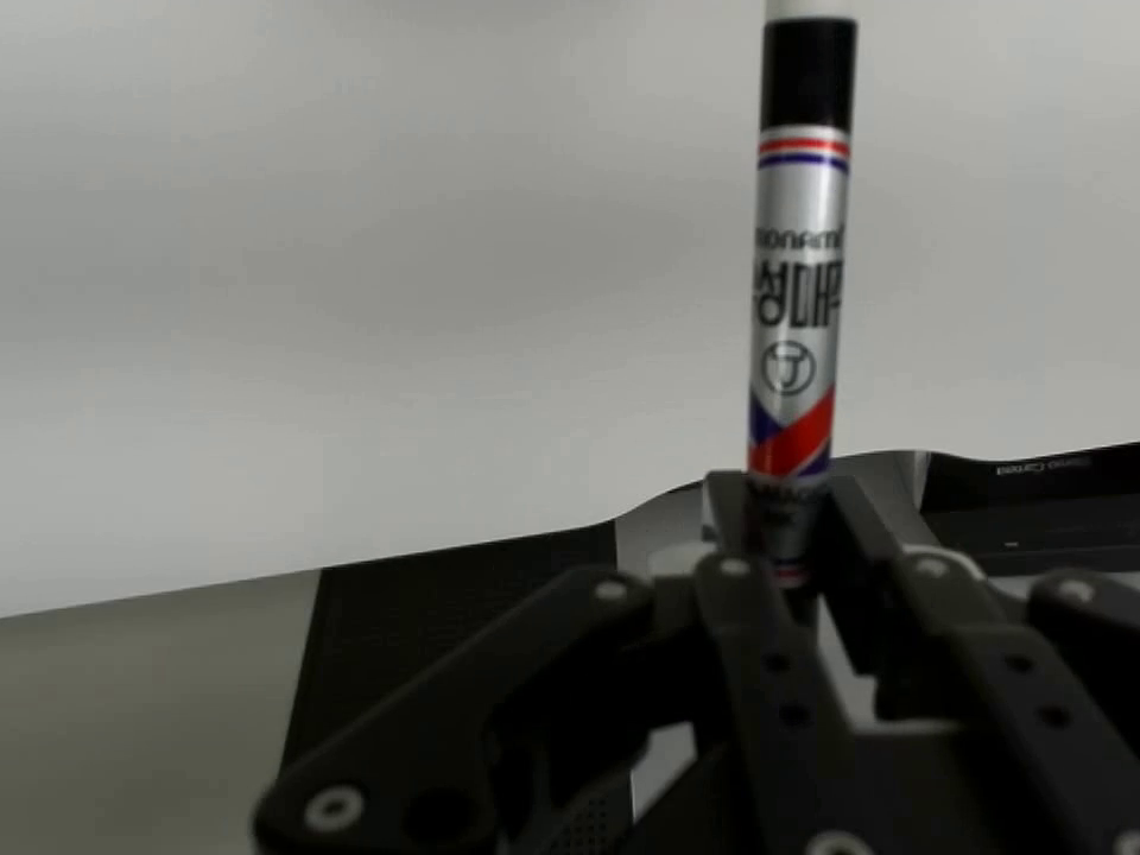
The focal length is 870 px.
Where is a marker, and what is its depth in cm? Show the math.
Position in the image: (798, 378)
Opposite edges: (752, 290), (842, 295)
Span in pixels = sqrt((842 - 752)^2 + (295 - 290)^2) = 90 px
Actual span: about 1.5 cm
Depth = focal length * actual span / span in pixels = 870 * 1.5 / 90 = 14.5 cm
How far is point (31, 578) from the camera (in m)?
0.57
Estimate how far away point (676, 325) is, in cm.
44.4
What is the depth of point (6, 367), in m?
0.44
